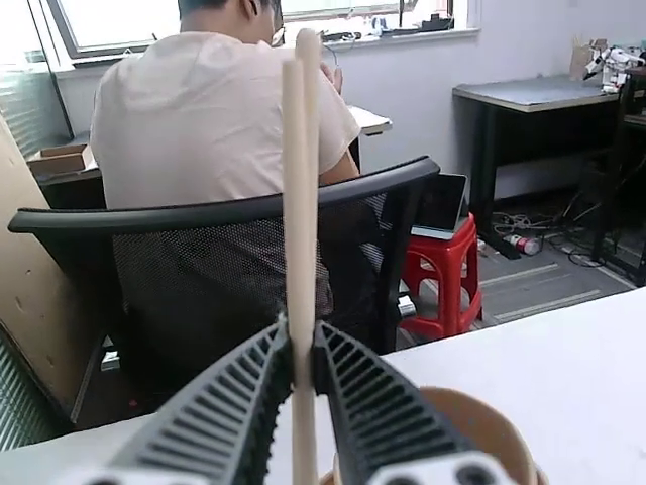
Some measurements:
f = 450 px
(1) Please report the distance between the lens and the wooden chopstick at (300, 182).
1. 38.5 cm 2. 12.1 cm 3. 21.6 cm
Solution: 2.
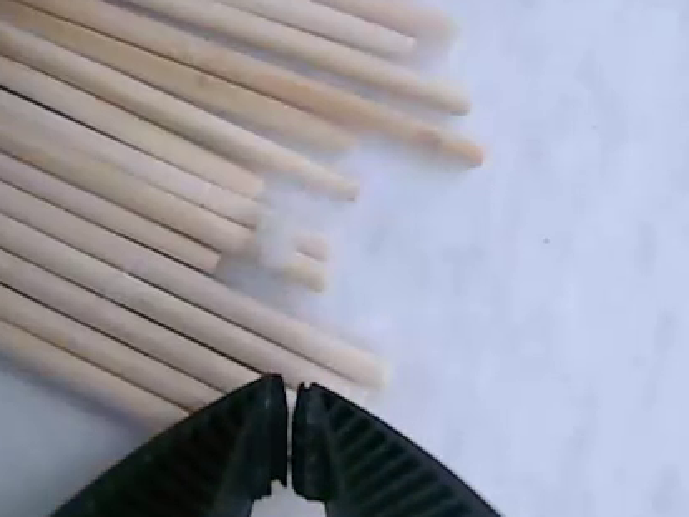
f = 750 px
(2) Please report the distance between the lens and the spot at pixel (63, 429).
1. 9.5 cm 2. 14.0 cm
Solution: 2.
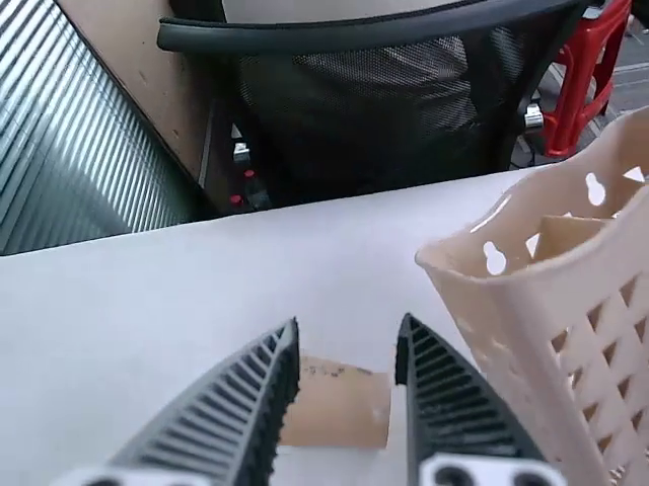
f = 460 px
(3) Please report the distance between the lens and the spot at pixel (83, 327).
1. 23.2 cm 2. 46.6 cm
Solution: 2.
